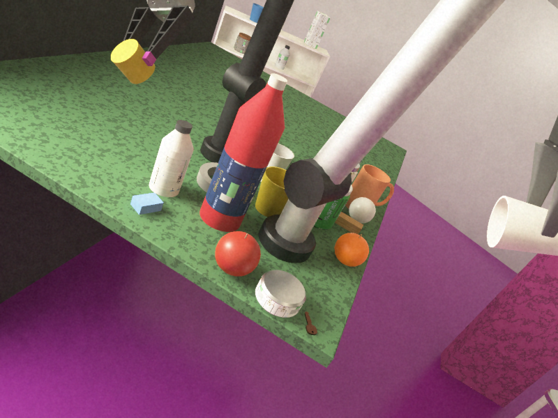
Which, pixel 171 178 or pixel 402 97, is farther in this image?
pixel 171 178

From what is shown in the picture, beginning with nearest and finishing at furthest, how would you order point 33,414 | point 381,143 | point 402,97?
point 402,97, point 33,414, point 381,143

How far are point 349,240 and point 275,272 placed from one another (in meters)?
0.211

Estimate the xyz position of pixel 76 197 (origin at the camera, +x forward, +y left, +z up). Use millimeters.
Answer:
(761, 362, 21)

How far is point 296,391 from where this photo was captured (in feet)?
5.779

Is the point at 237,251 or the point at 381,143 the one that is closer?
the point at 237,251

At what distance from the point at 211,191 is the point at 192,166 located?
0.204m

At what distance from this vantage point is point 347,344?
209.8 centimetres

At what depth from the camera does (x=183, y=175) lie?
850mm

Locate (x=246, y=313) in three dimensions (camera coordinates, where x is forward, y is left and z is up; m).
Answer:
(0.724, 0.055, -0.179)

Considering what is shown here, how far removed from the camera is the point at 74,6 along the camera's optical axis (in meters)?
1.136

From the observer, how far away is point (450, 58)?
619 mm

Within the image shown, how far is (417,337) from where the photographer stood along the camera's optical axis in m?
2.363

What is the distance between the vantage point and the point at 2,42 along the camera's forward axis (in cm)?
100.2

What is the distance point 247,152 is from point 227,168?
0.054 m

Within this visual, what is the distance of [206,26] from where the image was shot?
181.1 cm

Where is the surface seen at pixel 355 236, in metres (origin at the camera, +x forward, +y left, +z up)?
(0.898, -0.161, -0.058)

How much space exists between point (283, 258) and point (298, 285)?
99 mm

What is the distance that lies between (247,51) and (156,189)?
1.182 ft

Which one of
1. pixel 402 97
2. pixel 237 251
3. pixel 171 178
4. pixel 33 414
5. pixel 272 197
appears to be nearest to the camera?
pixel 402 97

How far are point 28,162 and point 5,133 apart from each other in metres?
0.099

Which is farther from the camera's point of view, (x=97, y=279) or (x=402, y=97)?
(x=97, y=279)

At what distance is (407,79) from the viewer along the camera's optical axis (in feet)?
2.088
